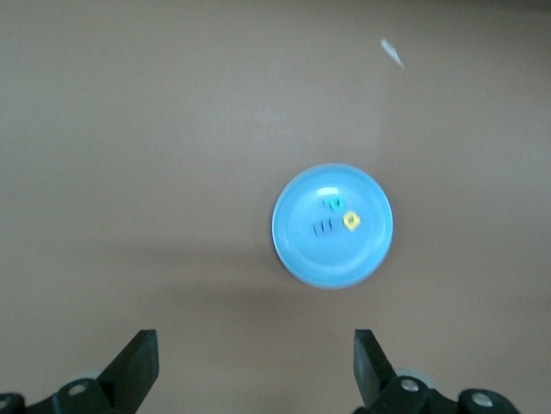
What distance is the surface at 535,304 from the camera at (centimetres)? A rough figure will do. 61 cm.
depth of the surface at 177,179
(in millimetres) 533 mm.
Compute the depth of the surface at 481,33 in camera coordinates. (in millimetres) 551 mm.
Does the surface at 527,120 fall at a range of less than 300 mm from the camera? No.
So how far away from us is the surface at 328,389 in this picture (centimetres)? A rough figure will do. 59 cm.
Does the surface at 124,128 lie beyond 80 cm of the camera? No.
